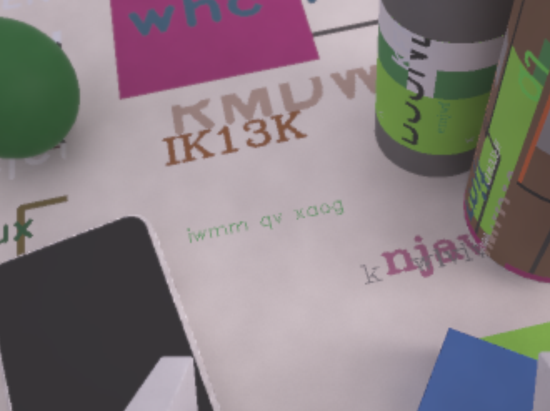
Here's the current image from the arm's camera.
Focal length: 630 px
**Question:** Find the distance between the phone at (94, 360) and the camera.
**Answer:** 22.7 cm

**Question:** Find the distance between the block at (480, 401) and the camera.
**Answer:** 18.9 cm

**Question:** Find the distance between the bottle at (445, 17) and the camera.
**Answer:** 20.1 cm

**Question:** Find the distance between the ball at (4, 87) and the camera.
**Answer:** 25.4 cm

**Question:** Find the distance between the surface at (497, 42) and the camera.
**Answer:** 20.9 cm

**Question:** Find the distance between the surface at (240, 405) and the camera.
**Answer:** 22.0 cm

